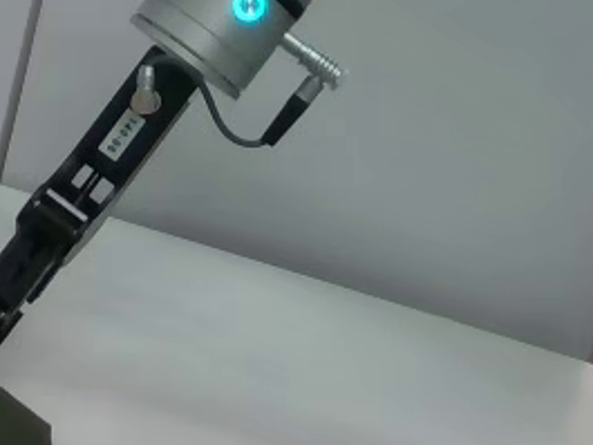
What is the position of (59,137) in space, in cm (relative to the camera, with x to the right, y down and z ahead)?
(-14.6, -5.2, 83.3)

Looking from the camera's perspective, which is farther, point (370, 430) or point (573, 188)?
point (573, 188)

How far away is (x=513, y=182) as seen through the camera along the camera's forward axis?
81.5cm

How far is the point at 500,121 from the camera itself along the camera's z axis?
80.7 cm

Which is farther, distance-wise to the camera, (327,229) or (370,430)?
(327,229)

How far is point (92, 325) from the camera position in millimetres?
668

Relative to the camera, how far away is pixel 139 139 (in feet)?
1.773

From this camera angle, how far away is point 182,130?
2.707 ft

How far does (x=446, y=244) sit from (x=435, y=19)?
13.7 cm

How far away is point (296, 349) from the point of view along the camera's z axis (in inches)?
27.95

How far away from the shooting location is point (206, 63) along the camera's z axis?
518mm

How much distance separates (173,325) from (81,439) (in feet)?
0.490

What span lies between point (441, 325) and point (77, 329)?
9.76 inches

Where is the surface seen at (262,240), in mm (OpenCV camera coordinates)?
(-21, 11, 837)

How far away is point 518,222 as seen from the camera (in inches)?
32.33

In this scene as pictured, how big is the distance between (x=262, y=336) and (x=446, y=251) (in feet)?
0.528

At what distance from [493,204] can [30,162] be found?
284mm

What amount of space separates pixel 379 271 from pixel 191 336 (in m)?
0.180

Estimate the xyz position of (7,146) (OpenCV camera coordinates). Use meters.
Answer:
(-0.179, -0.047, 0.836)

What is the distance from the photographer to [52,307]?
0.676 metres
